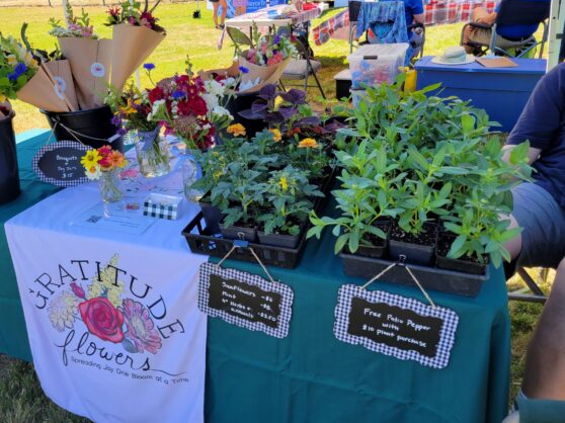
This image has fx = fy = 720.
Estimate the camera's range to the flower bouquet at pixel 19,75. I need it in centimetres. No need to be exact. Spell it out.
one hundred eighty-four centimetres
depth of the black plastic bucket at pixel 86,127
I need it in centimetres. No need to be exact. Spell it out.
two hundred centimetres
